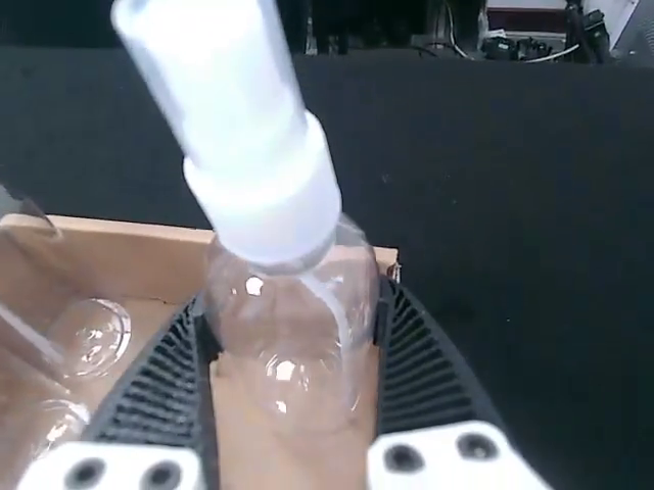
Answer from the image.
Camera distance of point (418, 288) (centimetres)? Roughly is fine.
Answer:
21 centimeters
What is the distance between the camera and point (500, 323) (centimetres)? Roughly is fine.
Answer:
20 centimeters
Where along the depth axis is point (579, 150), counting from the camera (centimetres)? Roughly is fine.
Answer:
25 centimeters
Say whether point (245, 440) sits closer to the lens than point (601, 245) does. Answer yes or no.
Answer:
yes
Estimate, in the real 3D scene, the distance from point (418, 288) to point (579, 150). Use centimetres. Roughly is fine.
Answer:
12 centimeters
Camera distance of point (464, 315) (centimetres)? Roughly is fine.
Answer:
20 centimeters
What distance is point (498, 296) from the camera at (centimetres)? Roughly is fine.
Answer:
20 centimeters
